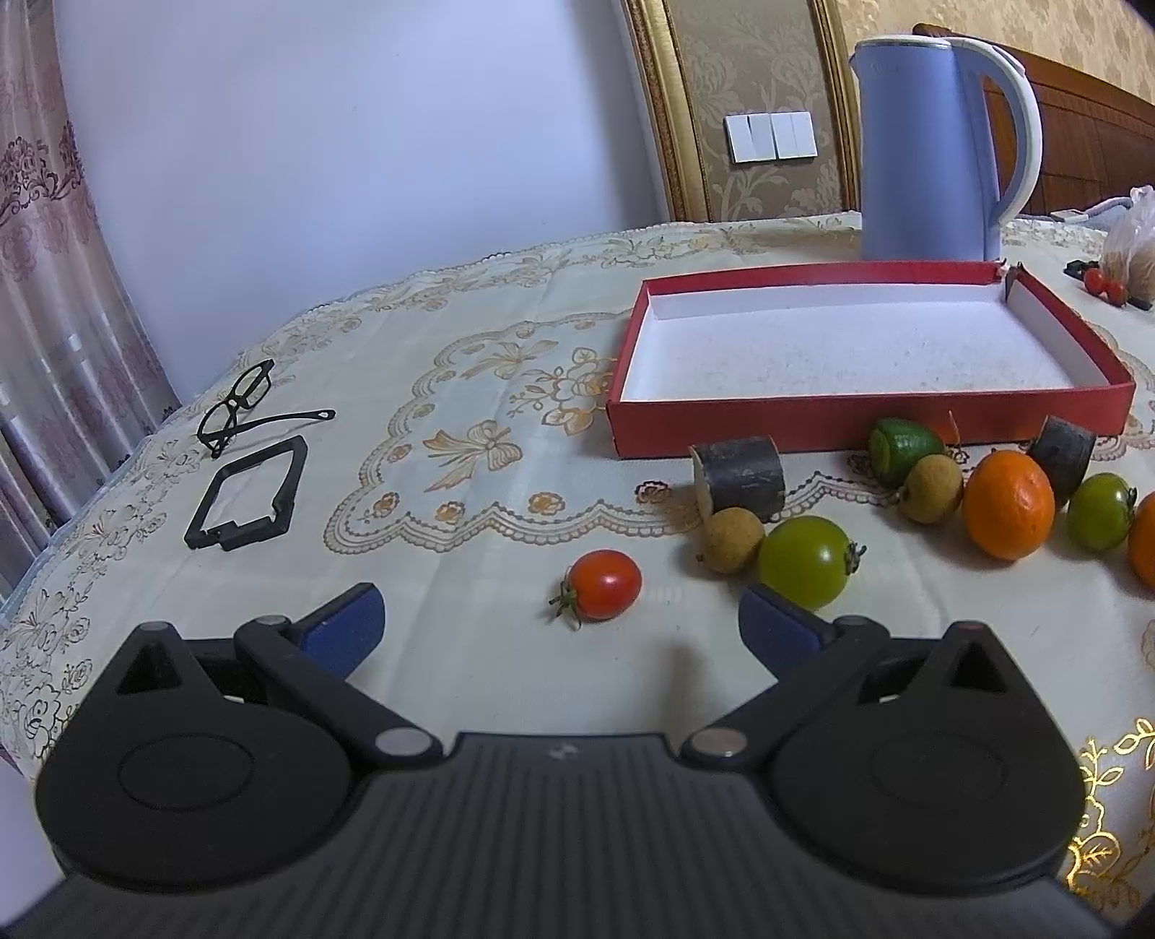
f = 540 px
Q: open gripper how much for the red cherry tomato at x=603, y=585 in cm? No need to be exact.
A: 3 centimetres
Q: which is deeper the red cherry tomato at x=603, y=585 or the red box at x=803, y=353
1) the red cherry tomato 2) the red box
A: 2) the red box
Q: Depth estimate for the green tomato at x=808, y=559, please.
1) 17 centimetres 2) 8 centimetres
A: 1) 17 centimetres
